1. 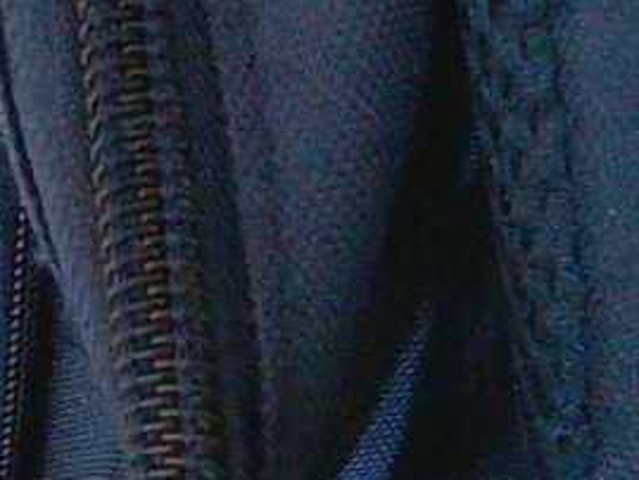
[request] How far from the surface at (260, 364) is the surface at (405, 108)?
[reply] About 2.6 cm.
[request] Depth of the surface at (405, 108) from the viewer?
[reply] About 8.2 cm.
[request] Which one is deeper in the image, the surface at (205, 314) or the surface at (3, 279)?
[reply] The surface at (3, 279).
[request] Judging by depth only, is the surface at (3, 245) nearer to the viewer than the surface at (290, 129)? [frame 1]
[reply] No.
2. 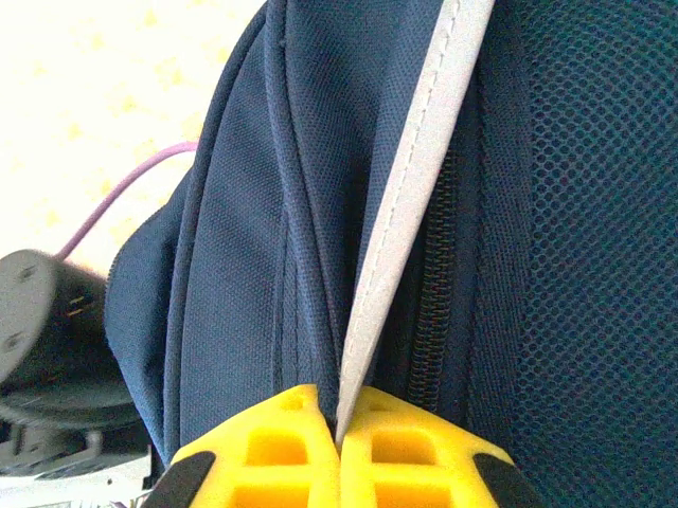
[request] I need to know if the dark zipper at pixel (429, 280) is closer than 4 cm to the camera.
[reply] No.
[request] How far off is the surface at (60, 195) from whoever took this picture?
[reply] About 65.1 cm.
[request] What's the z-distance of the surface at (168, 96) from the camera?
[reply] About 71.0 cm.
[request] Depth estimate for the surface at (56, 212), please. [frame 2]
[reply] About 65.2 cm.
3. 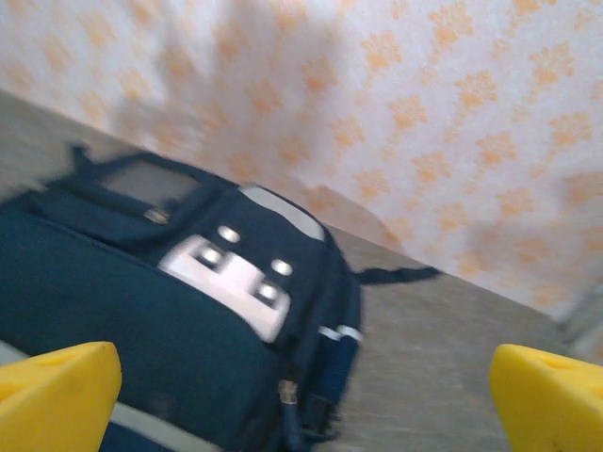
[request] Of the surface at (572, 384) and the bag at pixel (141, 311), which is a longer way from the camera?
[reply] The bag at pixel (141, 311).
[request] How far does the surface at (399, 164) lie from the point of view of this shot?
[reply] About 58.2 cm.
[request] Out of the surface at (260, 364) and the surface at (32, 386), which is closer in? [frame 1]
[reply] The surface at (260, 364).
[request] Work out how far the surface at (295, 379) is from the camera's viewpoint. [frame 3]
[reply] About 28.4 cm.
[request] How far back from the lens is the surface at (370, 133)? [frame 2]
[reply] About 9.6 cm.
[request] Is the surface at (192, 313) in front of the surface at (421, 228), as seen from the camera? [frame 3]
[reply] Yes.
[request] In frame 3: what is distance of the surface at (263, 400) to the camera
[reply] About 26.2 cm.
